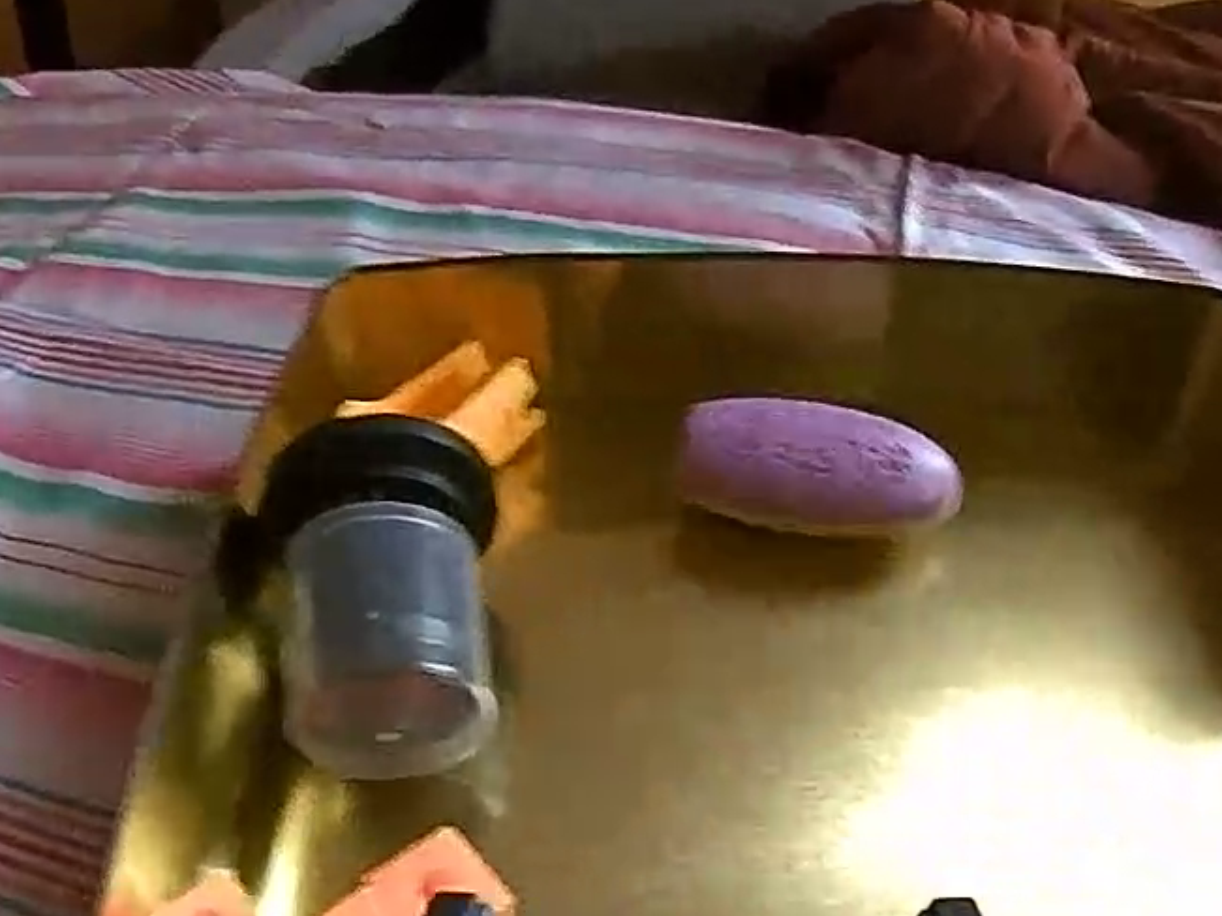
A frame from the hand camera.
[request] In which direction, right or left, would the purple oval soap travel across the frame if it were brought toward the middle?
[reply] left
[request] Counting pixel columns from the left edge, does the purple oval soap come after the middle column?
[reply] yes
